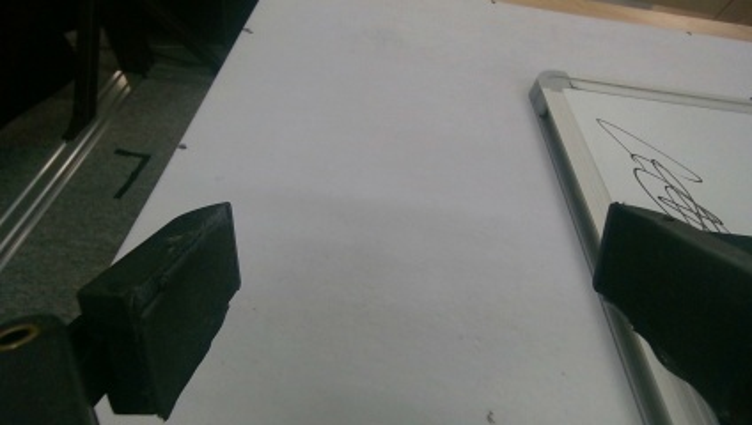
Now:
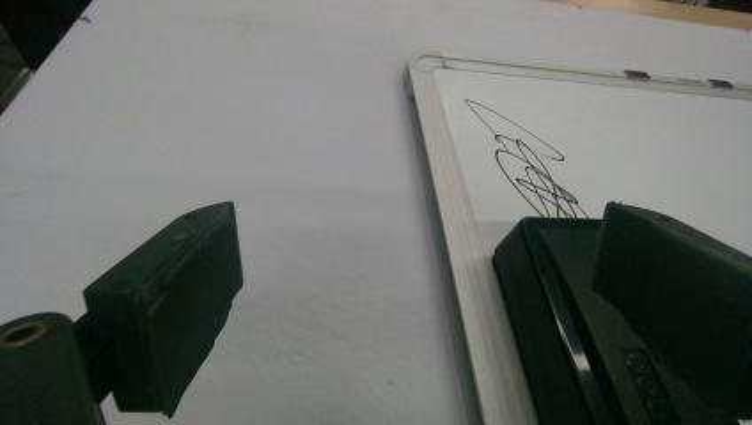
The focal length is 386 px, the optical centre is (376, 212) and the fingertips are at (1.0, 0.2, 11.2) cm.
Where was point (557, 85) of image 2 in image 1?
[685, 110]
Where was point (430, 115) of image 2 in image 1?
[568, 133]
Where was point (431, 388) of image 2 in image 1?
[602, 382]
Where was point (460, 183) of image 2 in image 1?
[606, 196]
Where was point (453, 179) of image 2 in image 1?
[600, 193]
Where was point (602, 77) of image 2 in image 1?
[730, 103]
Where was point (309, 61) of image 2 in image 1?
[442, 76]
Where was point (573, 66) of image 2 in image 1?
[699, 91]
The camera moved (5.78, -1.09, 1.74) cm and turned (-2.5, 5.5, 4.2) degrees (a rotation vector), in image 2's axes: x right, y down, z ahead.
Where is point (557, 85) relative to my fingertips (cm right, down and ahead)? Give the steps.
Match in image 1: (685, 110)
Lens distortion: small
Without the rotation = (685, 110) rotated by (2.5, -5.5, -4.2) degrees = (624, 79)
Parallax in x = 624 − 557 = 67 px
Pixels from centre = 624 − 376 = 248 px
Depth = (focal length × move right − pixels from centre × move ahead) ÷ parallax = (386 × 5.78 − 248 × 1.74) ÷ 67 = (2231.08 − 431.52) ÷ 67 = 1799.56 ÷ 67 = 26.9 cm
Right of the camera = (x − centre x) × depth ÷ focal length = (557 − 376) × 26.9 ÷ 386 = 12.6 cm
Down from the camera = (y − centre y) × depth ÷ focal length = (85 − 212) × 26.9 ÷ 386 = -8.9 cm
Offset = (right, down, depth) − fingertips = (12.6, -8.9, 26.9) − (1.0, 0.2, 11.2) = (11.6, -9.1, 15.7) cm
If I closed now, would that point be between the fingertips? no
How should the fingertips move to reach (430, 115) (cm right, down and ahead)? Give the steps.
Match in image 1: (568, 133)
Lens distortion: small
Without the rotation = (568, 133) rotated by (2.5, -5.5, -4.2) degrees = (519, 107)
Parallax in x = 519 − 430 = 89 px
Pixels from centre = 519 − 376 = 143 px
Depth = (focal length × move right − pixels from centre × move ahead) ÷ parallax = (386 × 5.78 − 143 × 1.74) ÷ 89 = (2231.08 − 248.82) ÷ 89 = 1982.26 ÷ 89 = 22.3 cm
Right of the camera = (x − centre x) × depth ÷ focal length = (430 − 376) × 22.3 ÷ 386 = 3.1 cm
Down from the camera = (y − centre y) × depth ÷ focal length = (115 − 212) × 22.3 ÷ 386 = -5.6 cm
Offset = (right, down, depth) − fingertips = (3.1, -5.6, 22.3) − (1.0, 0.2, 11.2) = (2.1, -5.8, 11.1) cm
If I closed now, would that point be between the fingertips? no
